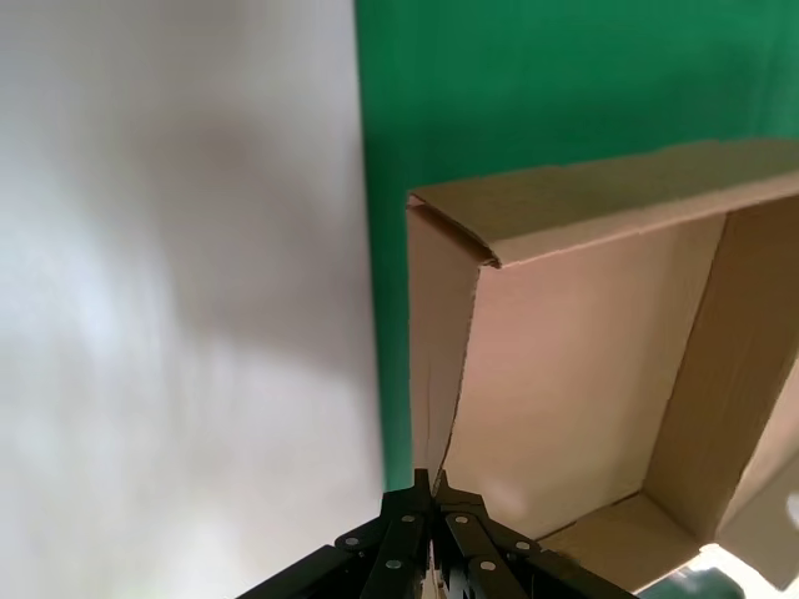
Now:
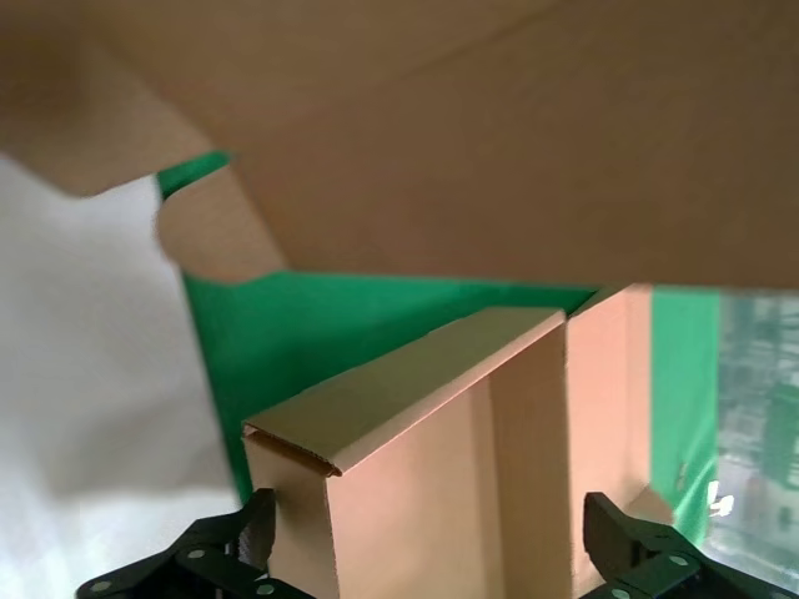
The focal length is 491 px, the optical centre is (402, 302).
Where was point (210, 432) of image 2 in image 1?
[353, 135]
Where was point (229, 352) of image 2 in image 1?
[379, 65]
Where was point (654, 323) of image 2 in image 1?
out of view
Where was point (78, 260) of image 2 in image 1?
out of view
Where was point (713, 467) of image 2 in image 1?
out of view
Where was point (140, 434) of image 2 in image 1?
[299, 115]
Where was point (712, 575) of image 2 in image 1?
on the gripper
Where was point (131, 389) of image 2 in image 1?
[298, 71]
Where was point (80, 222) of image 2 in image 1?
out of view
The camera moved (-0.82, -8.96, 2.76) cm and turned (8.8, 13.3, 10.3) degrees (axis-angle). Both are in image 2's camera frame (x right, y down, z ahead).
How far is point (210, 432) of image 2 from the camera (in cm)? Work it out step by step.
Same point in image 1: (353, 135)
Lens distortion: small
Corrected for the turn = (353, 135) rotated by (-8.8, -13.3, -10.3) degrees = (214, 230)
Parallax in y = 230 − 432 = -202 px
Pixels from centre = 230 − 302 = -72 px
Depth = (focal length × move down − pixels from centre × move ahead) ÷ parallax = (491 × (-8.96) − (-72) × 2.76) ÷ (-202) = (-4399.36 − (-198.72)) ÷ (-202) = -4200.64 ÷ (-202) = 20.8 cm
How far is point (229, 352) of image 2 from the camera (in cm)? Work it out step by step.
Same point in image 1: (379, 65)
Lens distortion: small
Corrected for the turn = (379, 65) rotated by (-8.8, -13.3, -10.3) degrees = (231, 161)
Parallax in y = 161 − 352 = -191 px
Pixels from centre = 161 − 302 = -141 px
Depth = (focal length × move down − pixels from centre × move ahead) ÷ parallax = (491 × (-8.96) − (-141) × 2.76) ÷ (-191) = (-4399.36 − (-389.16)) ÷ (-191) = -4010.2 ÷ (-191) = 21.0 cm
